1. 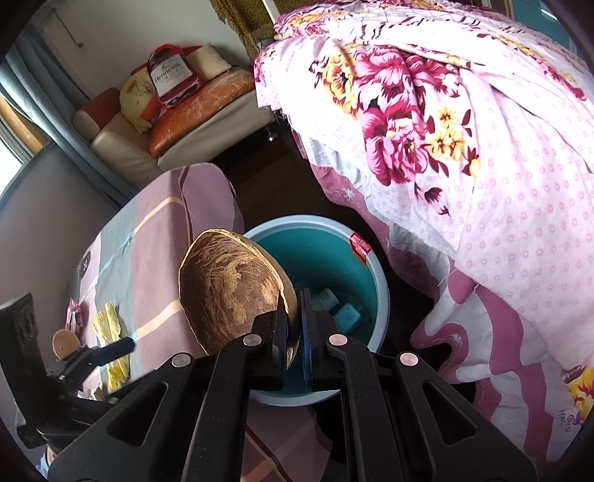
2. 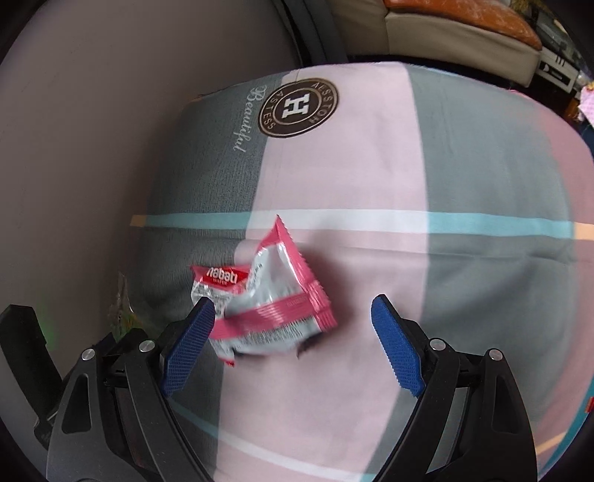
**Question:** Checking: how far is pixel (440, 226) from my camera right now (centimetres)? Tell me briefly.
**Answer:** Its depth is about 12.9 cm.

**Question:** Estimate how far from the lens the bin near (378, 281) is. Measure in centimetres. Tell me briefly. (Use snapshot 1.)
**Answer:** Around 22.5 cm.

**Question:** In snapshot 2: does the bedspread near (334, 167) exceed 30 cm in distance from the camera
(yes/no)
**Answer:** no

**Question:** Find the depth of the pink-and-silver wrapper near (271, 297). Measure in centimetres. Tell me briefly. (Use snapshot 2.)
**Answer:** 12.0 cm from the camera.

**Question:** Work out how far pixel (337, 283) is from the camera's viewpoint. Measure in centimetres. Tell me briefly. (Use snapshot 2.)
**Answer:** The camera is 14.7 cm from pixel (337, 283).

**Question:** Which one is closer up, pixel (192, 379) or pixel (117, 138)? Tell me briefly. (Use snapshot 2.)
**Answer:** The closer one is pixel (192, 379).

